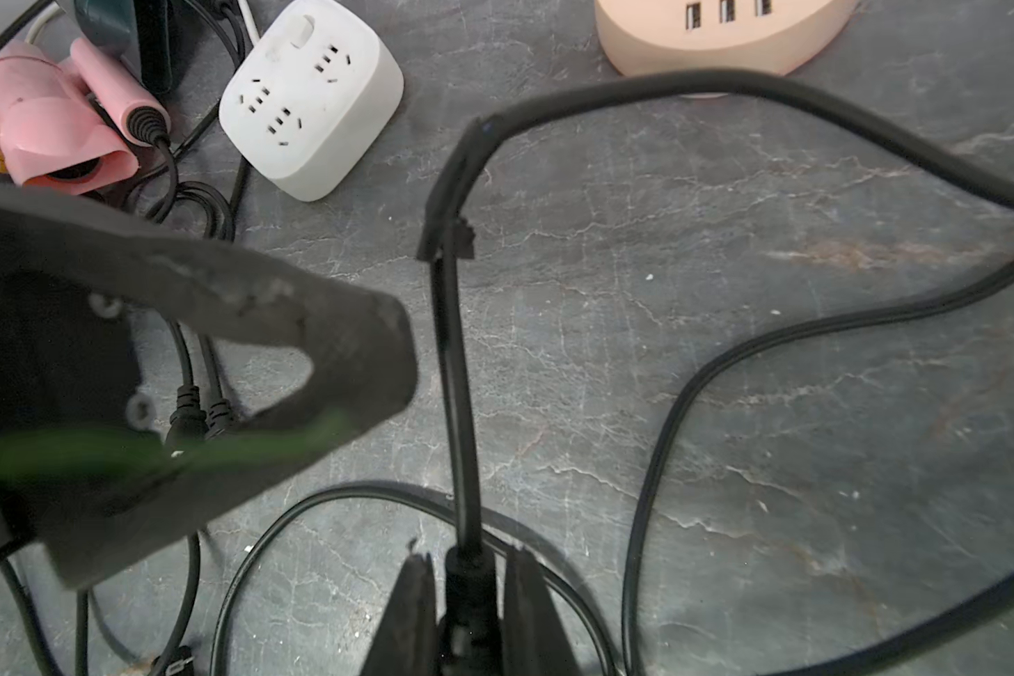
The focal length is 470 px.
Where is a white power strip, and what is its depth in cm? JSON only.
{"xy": [313, 97], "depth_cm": 25.7}
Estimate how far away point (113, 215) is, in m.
0.074
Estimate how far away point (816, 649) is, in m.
0.151
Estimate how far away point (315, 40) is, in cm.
26.7
